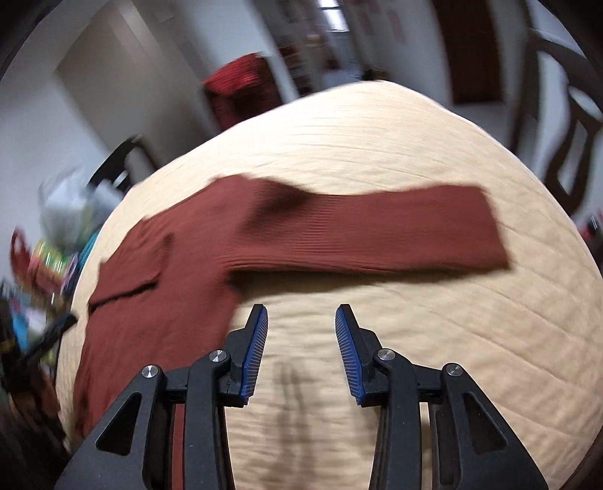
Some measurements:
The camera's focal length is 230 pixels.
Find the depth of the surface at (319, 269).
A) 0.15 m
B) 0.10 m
A
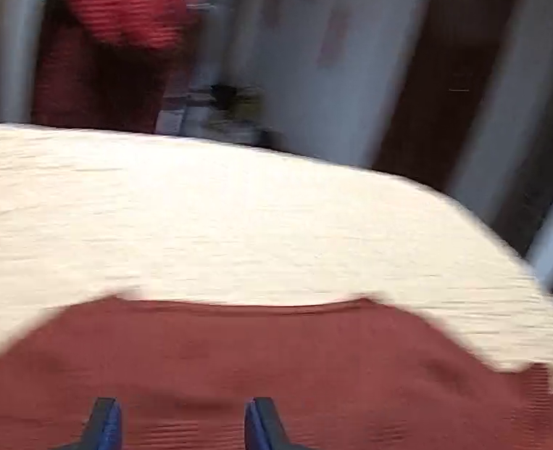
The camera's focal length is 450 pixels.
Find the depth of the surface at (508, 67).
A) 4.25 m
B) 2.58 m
B
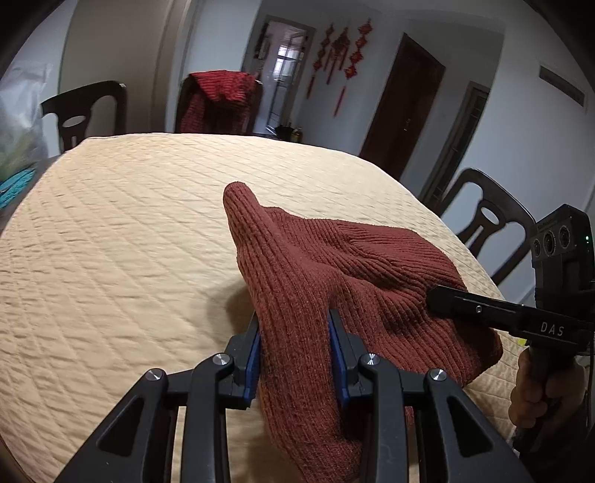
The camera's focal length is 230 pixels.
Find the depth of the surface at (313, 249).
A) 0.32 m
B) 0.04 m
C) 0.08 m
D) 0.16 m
D
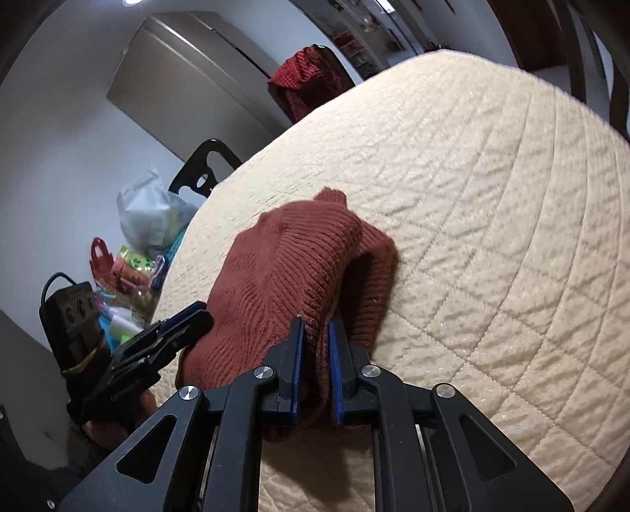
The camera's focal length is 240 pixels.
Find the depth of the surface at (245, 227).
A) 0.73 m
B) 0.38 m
B
